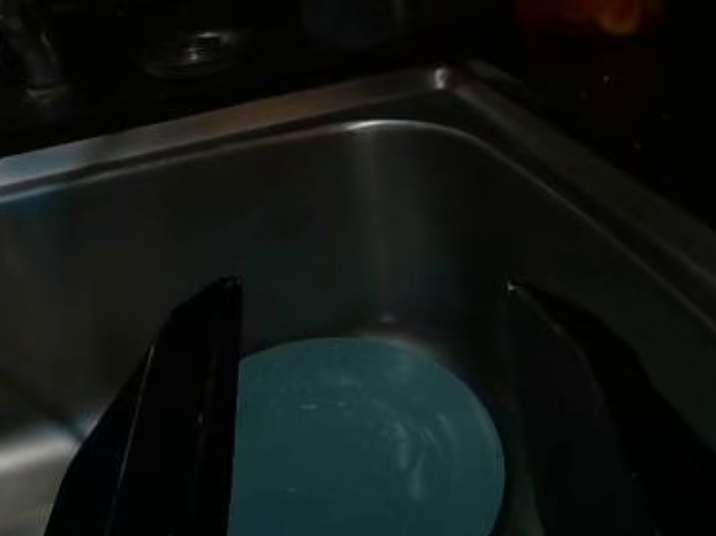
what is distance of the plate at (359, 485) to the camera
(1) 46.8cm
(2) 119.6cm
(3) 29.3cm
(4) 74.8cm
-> (1)
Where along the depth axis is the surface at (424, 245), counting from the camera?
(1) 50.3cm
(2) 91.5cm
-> (1)
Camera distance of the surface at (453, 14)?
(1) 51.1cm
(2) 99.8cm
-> (1)
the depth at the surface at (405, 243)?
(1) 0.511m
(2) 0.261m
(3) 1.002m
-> (1)
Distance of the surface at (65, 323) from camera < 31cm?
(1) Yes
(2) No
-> (2)
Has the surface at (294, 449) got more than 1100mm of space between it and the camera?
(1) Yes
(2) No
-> (2)
